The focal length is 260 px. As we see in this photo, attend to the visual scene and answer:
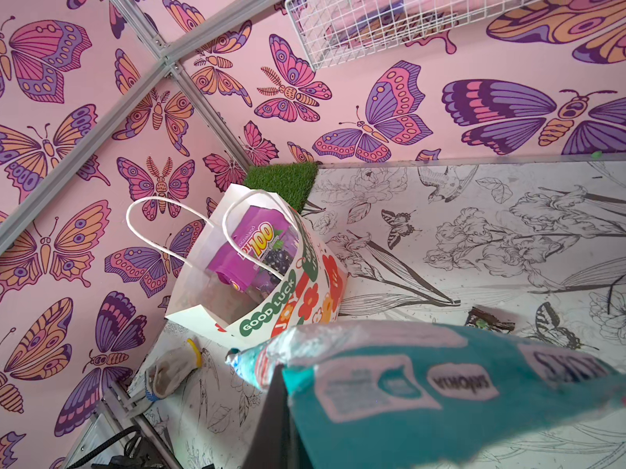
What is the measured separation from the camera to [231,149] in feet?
2.881

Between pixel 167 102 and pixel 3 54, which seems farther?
pixel 167 102

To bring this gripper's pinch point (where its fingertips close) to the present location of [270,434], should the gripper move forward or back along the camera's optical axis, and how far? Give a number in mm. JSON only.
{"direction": "back", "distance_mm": 31}

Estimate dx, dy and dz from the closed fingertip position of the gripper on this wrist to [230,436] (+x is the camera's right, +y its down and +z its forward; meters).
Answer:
(-0.143, 0.295, 0.379)

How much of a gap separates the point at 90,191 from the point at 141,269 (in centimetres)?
22.5

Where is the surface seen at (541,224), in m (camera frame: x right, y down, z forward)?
(0.358, -0.015, 0.457)

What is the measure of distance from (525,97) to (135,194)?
0.845 metres

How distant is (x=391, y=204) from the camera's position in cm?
59.8

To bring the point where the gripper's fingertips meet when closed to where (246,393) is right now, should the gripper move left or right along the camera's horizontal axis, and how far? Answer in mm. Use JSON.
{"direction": "left", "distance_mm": 121}

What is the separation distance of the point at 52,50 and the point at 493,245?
3.002 ft

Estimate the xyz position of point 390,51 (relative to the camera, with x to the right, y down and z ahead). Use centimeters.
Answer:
(13.6, -30.7, 48.7)

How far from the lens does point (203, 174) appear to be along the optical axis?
811mm

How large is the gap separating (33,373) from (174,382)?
0.308 m

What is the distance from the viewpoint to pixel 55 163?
512 mm

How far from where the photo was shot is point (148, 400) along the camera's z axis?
1.900 feet

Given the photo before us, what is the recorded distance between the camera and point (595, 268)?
0.402 meters

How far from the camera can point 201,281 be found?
0.373 m

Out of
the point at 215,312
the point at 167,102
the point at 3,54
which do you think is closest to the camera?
the point at 215,312

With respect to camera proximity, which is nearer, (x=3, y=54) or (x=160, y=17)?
(x=3, y=54)

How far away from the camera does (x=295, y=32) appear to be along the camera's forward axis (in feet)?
1.686

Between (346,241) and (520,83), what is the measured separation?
1.245 ft

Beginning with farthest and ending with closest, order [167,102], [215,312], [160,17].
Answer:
[167,102], [160,17], [215,312]

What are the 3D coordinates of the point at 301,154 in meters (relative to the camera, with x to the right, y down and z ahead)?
(-0.039, -0.230, 0.803)

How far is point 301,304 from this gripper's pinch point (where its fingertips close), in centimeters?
22.9

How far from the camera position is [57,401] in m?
0.566

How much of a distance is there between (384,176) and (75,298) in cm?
77.7

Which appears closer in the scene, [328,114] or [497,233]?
[497,233]
